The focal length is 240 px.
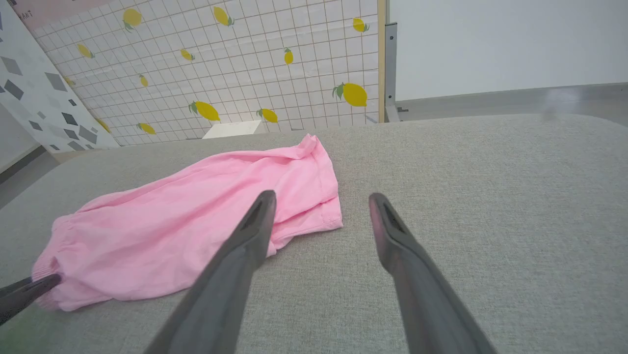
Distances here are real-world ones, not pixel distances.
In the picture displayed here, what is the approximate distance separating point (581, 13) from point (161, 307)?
1.292 metres

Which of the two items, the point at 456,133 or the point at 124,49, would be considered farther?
the point at 124,49

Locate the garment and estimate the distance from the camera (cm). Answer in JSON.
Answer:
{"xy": [196, 211], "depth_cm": 25.9}

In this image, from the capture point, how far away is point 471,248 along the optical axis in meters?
0.200

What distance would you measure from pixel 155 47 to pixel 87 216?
805 mm

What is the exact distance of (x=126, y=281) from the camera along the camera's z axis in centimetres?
21.9

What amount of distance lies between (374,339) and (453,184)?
0.571 ft

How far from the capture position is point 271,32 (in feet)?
2.459

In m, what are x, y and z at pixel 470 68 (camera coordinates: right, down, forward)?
(0.580, -0.401, 0.890)

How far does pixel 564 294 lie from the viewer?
165 mm

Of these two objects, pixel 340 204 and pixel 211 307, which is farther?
pixel 340 204

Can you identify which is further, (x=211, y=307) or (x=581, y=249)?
(x=581, y=249)

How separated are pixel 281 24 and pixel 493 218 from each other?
2.496ft

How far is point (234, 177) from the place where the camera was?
298 millimetres

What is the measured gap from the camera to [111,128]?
3.637 feet

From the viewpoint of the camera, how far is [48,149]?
128.0cm

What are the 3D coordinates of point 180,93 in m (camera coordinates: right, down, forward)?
(-0.523, -0.321, 0.937)

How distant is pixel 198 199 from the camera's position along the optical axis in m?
0.274
